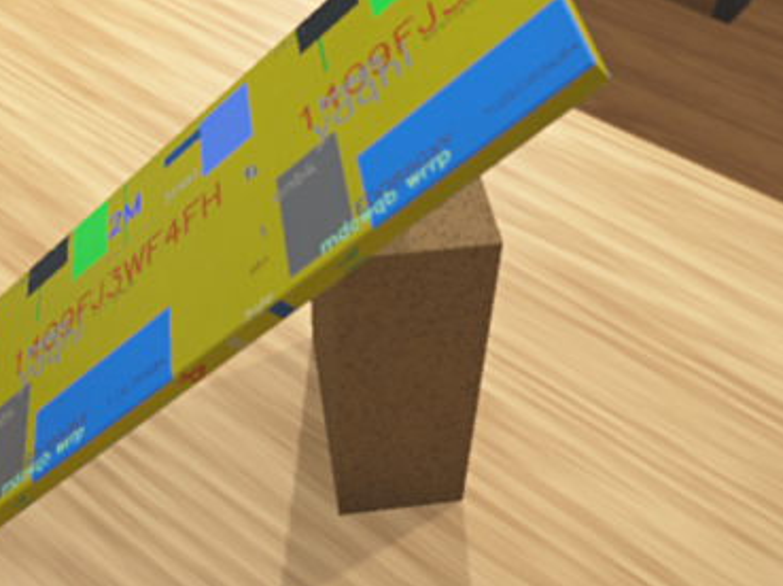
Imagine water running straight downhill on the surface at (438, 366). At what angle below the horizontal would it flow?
Around 90°

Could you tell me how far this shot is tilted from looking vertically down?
Around 42°

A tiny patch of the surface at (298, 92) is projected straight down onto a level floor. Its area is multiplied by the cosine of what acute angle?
Around 42°

